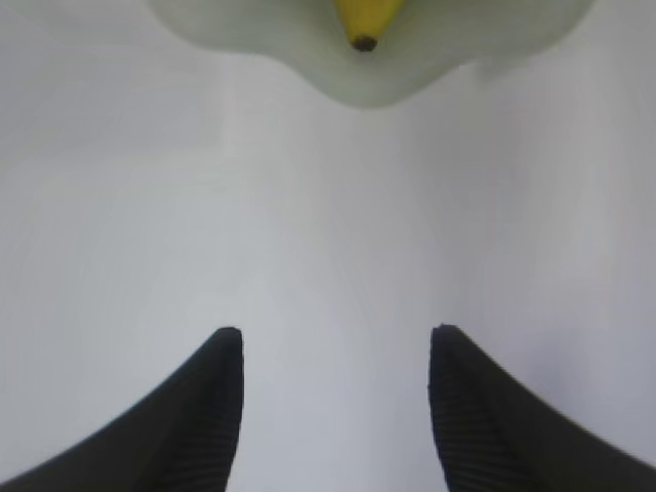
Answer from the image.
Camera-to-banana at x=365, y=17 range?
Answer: roughly 206 mm
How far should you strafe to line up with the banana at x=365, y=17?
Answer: right by 12 mm
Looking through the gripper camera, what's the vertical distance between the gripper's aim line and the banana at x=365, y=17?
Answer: up by 79 mm
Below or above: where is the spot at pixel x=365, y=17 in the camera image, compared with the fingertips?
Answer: above
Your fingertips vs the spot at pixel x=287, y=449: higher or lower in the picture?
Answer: higher
